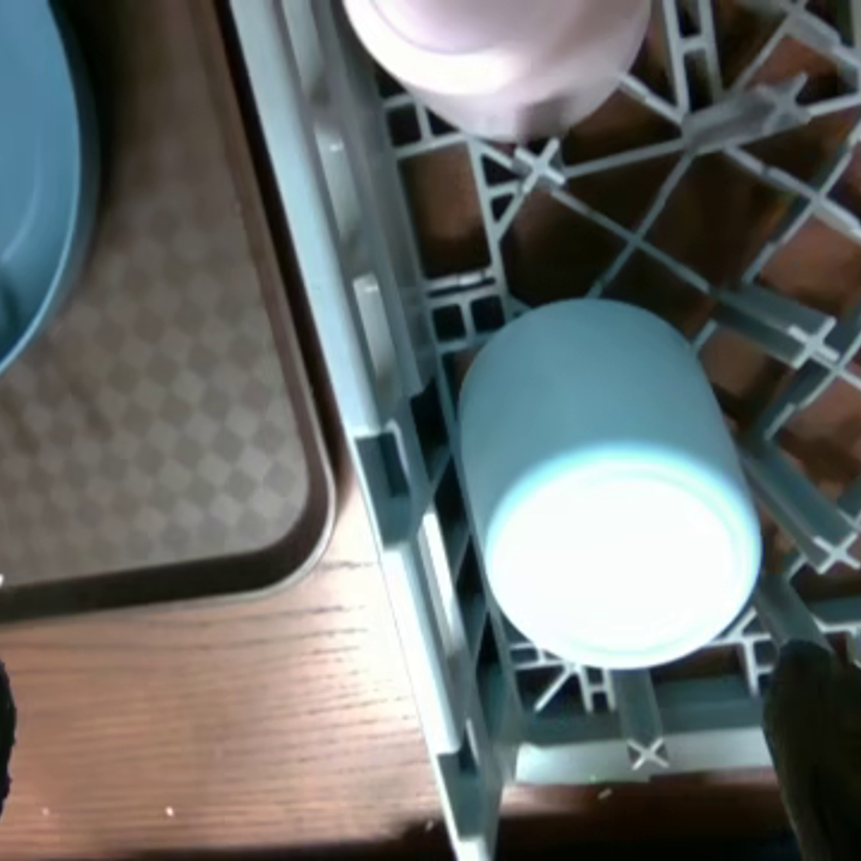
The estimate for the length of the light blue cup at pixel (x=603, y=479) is 0.11 m.
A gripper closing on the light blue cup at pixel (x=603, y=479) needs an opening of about 0.06 m.
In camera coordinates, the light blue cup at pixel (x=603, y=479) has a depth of 0.18 m.
